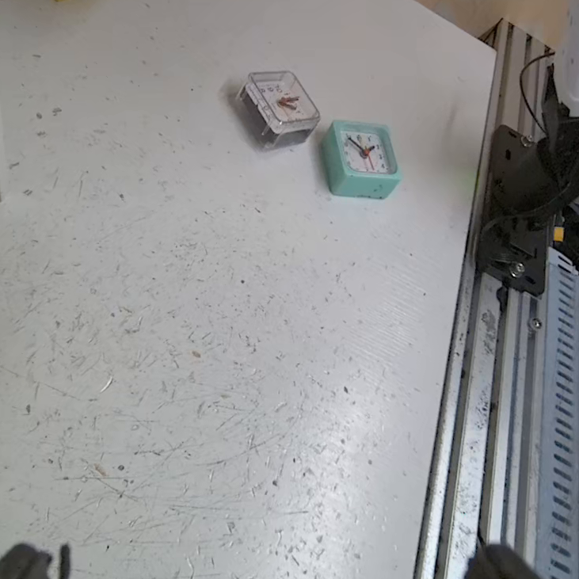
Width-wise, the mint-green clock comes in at 6.9 centimetres.
